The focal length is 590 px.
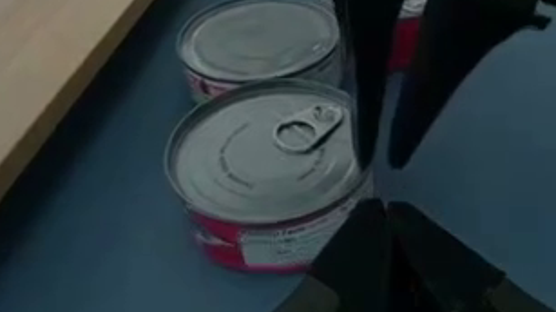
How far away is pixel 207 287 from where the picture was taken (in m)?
0.23

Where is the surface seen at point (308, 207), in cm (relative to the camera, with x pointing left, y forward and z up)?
(-1.1, 20.9, -1.8)

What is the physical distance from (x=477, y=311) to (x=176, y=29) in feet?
1.11

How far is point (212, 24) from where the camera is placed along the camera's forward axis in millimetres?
312

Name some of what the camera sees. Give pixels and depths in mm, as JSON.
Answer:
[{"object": "plain silver tin", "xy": [261, 46], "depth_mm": 294}]

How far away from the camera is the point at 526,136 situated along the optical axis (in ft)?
0.88

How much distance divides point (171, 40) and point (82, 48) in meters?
0.09

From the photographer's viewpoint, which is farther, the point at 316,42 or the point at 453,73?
the point at 316,42

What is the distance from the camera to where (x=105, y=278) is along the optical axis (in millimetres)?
239

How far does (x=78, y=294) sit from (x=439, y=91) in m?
0.16

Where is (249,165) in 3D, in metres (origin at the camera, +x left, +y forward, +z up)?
(0.010, 0.228, -0.004)

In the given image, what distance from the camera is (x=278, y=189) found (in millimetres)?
218

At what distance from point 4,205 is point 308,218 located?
14.9cm

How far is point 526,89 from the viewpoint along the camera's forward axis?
0.29 meters

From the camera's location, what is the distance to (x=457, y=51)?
0.655 feet

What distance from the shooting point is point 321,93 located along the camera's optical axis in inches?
10.01

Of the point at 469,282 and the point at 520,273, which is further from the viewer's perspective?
the point at 520,273

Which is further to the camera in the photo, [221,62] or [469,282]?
[221,62]
